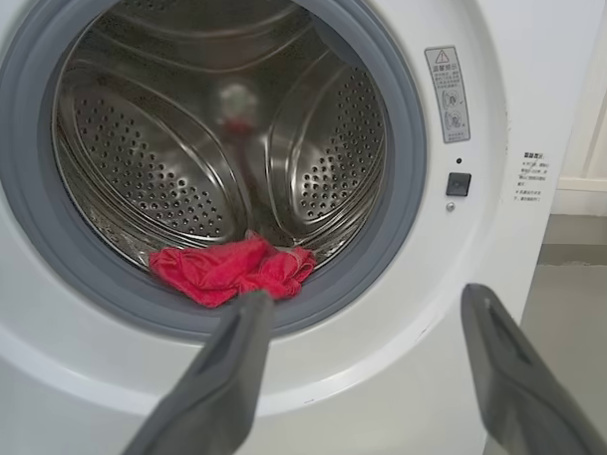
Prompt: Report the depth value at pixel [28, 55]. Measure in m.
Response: 0.373 m.

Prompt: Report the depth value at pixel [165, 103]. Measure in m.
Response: 0.747 m.

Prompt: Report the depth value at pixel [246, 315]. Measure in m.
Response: 0.097 m.

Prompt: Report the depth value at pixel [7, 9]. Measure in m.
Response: 0.364 m.

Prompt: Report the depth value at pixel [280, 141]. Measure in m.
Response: 0.764 m.

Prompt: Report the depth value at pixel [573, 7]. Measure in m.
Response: 0.370 m.

